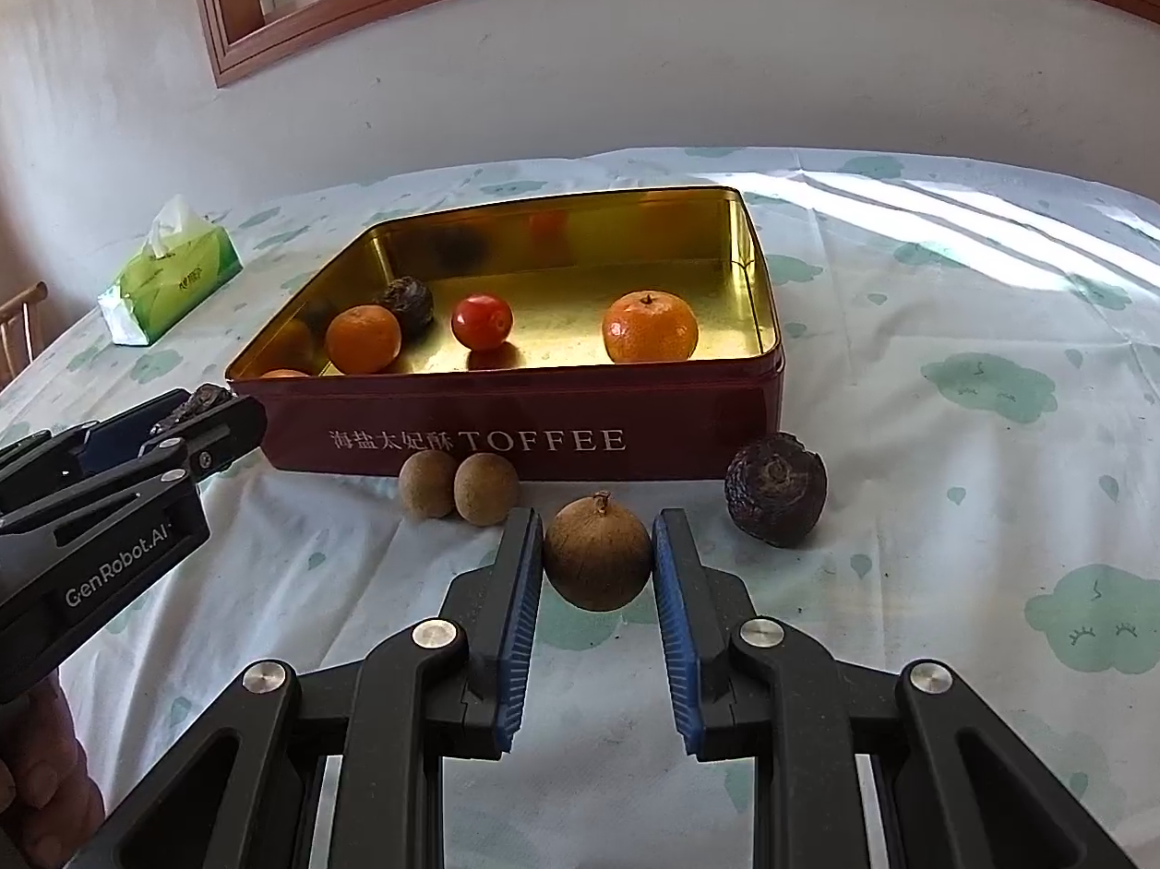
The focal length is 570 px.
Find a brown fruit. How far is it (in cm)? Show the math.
Position in the image: (597, 546)
Edges: (555, 520), (640, 590)
Apparent span = sqrt((640 - 555)**2 + (590 - 520)**2) = 110 px
Real span ~ 2.3 cm
Distance = focal length * real span / apparent span = 570 * 2.3 / 110 = 11.9 cm
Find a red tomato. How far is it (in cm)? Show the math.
Position in the image: (479, 322)
Edges: (451, 322), (512, 322)
Apparent span = 512 - 451 = 61 px
Real span ~ 3.1 cm
Distance = focal length * real span / apparent span = 570 * 3.1 / 61 = 29.0 cm
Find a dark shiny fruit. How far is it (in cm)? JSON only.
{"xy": [776, 480], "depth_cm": 17.1}
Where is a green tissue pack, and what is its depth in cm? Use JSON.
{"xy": [186, 255], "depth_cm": 42.0}
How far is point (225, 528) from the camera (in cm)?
20.9
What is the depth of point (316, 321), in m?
0.290
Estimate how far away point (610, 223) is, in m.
0.333
